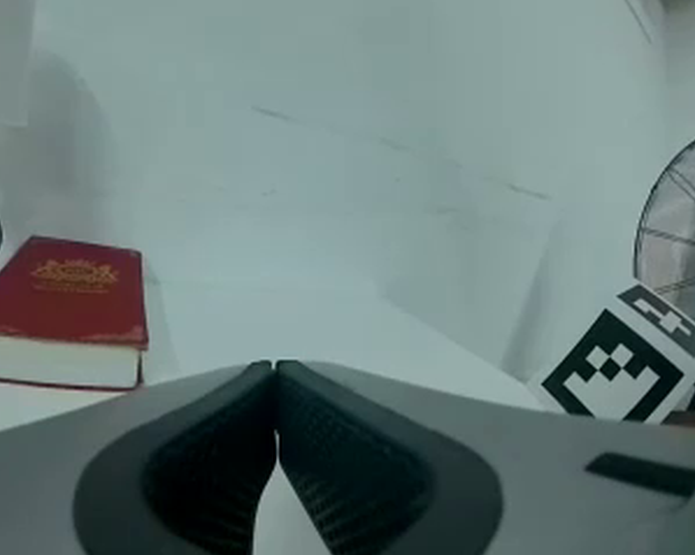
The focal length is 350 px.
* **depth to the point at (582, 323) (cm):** 154
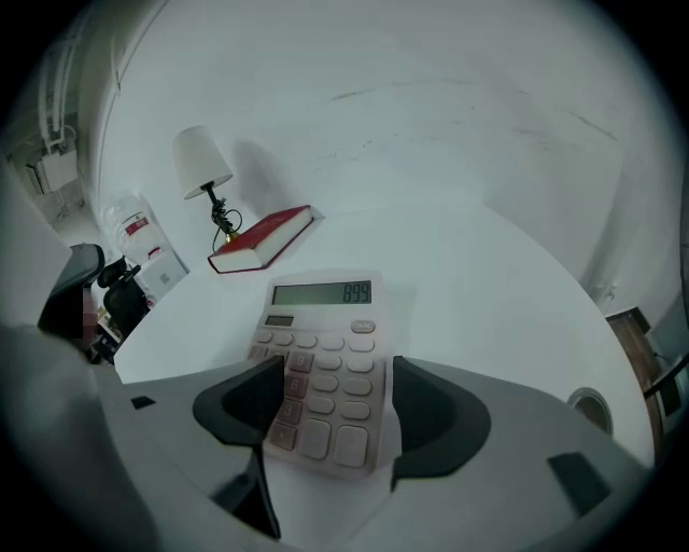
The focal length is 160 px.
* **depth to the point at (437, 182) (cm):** 34
